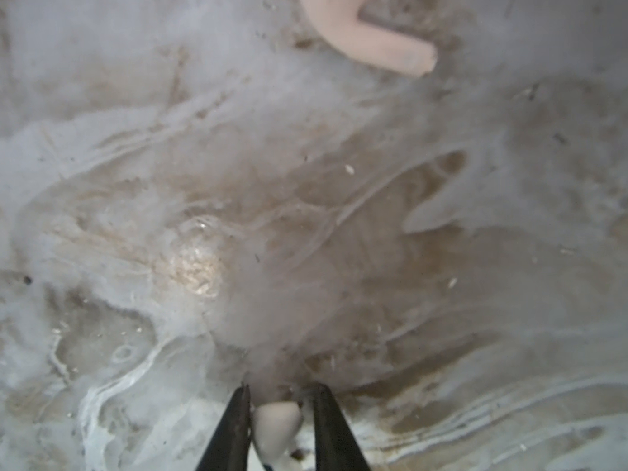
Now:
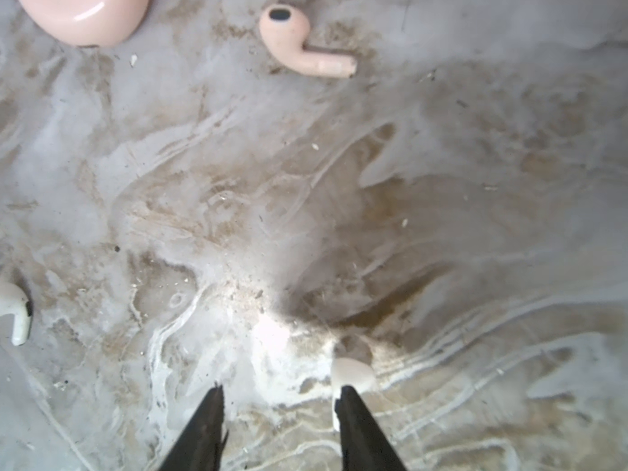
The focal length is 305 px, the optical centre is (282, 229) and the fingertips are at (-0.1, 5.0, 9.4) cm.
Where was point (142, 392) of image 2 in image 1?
[70, 460]
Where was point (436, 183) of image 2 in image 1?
[504, 238]
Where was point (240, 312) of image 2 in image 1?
[216, 373]
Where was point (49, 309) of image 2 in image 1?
out of view
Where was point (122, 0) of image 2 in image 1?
out of view
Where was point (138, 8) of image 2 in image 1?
out of view
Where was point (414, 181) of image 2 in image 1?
[476, 233]
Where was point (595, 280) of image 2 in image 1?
out of view
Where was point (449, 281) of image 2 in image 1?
[490, 353]
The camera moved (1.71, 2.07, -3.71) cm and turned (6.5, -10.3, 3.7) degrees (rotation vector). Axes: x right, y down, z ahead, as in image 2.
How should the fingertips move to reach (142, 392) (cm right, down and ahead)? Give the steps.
In image 1: (70, 460)
Lens distortion: small
Without the rotation = (70, 460) rotated by (-6.5, 10.3, -3.7) degrees = (143, 504)
Shift in y = 504 - 392 = 112 px
Pixels from centre = 504 - 229 = 275 px
Depth = (focal length × move down - pixels from centre × move ahead) / shift = (305 × 2.07 - 275 × (-3.71)) / 112 = (631.35 - (-1020.25)) / 112 = 1651.6 / 112 = 14.7 cm
Right of the camera ≈ -6.7 cm
Down from the camera ≈ 7.4 cm
Offset = (right, down, depth) - fingertips = (-6.7, 7.4, 14.7) - (-0.1, 5.0, 9.4) = (-6.6, 2.4, 5.3) cm
Is that point where the fingertips would close? no
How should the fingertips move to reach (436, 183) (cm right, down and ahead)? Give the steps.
In image 1: (504, 238)
Lens distortion: small
Without the rotation = (504, 238) rotated by (-6.5, 10.3, -3.7) degrees = (605, 259)
Shift in x = 605 - 436 = 169 px
Pixels from centre = 605 - 282 = 323 px
Depth = (focal length × move right - pixels from centre × move ahead) / shift = (305 × 1.71 - 323 × (-3.71)) / 169 = (521.55 - (-1198.33)) / 169 = 1719.88 / 169 = 10.2 cm
Right of the camera = (x - centre x) × depth / focal length = (436 - 282) × 10.2 / 305 = 5.2 cm
Down from the camera = (y - centre y) × depth / focal length = (183 - 229) × 10.2 / 305 = -1.5 cm
Offset = (right, down, depth) - fingertips = (5.2, -1.5, 10.2) - (-0.1, 5.0, 9.4) = (5.3, -6.5, 0.8) cm
Is that point where the fingertips would close? no
